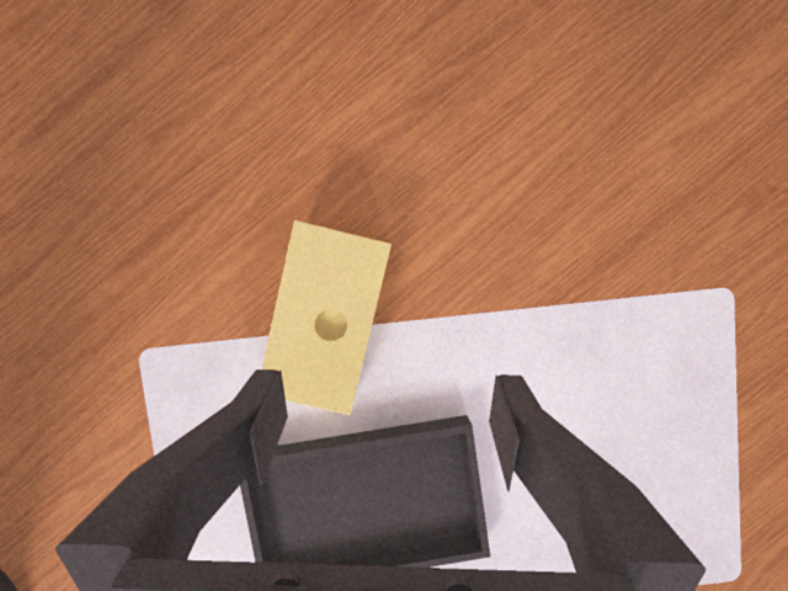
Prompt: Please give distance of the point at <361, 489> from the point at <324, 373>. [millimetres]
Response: 89 millimetres

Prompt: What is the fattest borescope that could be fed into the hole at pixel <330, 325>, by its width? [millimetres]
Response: 18 millimetres

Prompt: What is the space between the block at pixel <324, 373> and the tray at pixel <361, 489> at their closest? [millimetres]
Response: 23 millimetres

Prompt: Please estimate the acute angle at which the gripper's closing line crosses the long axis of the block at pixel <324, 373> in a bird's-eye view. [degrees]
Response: 77°

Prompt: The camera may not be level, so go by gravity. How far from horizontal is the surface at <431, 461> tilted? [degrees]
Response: 0°

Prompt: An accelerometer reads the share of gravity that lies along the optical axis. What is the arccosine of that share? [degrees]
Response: 5°

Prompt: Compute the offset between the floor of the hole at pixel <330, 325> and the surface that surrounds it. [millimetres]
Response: 6 millimetres

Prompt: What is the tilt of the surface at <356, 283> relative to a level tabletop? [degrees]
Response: 0°

